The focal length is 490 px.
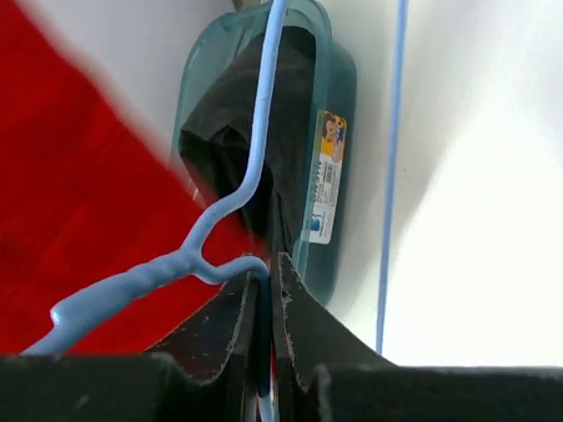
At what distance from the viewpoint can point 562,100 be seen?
362 mm

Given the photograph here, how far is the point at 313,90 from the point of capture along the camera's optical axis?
444mm

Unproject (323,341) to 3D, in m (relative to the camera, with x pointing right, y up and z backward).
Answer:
(0.007, -0.022, -0.083)

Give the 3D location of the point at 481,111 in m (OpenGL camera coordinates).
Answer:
(0.168, 0.083, -0.408)

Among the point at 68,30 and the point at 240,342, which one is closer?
the point at 240,342

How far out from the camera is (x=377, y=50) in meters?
0.494

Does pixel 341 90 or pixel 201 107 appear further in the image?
pixel 341 90

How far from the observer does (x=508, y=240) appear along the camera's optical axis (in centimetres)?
38.2

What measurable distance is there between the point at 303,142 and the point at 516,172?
0.174 m

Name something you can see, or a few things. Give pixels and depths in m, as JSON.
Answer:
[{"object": "teal basket", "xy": [335, 80], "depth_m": 0.476}]

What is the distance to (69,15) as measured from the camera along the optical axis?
1.744ft

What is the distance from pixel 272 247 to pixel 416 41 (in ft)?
0.786

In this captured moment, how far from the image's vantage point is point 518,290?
0.374 metres

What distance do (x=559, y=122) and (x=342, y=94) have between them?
19.9cm

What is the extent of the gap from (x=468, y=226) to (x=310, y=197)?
0.138 metres

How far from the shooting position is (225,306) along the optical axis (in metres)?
0.100

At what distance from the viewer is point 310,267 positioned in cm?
46.3

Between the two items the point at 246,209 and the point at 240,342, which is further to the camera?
the point at 246,209
